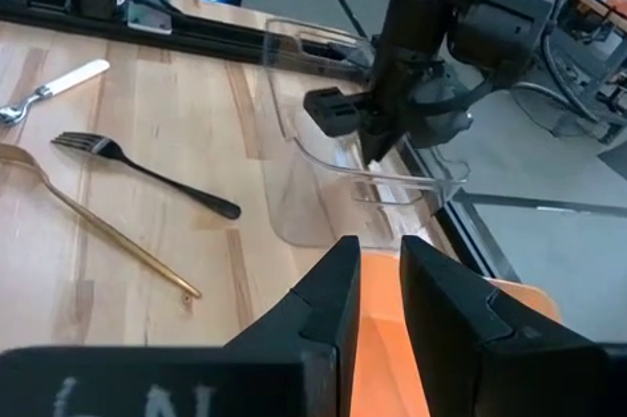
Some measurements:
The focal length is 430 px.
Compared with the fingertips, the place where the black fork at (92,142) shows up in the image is higher.
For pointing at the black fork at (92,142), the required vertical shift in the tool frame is down.
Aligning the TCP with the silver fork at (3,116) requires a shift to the left.
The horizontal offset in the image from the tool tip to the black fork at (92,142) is 0.25 m left.
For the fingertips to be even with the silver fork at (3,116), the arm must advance 0.28 m.
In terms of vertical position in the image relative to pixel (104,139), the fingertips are further down.
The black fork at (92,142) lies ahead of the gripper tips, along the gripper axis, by 0.28 m.
